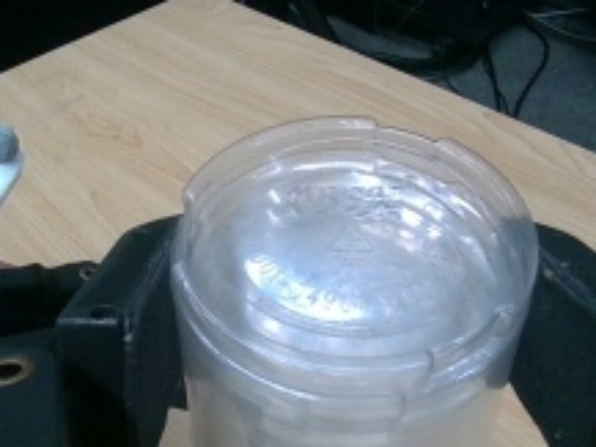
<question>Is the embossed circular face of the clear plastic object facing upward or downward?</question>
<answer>Facing upward</answer>
<question>depth of the upturned topmost cup at <355, 305>
Roughly is fine.</question>
<answer>8 centimeters</answer>
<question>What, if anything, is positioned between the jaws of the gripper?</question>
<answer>A clear plastic, cup-like container is between the gripper's jaws.</answer>
<question>From the camera, how far is the surface at <259, 259>? Roughly is fine.</question>
<answer>9 centimeters</answer>
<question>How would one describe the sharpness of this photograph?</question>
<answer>The photograph is somewhat soft and blurry, with little fine detail.</answer>
<question>Work out whether the surface at <42, 179> or the surface at <580, 97> is the more distant one.</question>
<answer>The surface at <580, 97></answer>
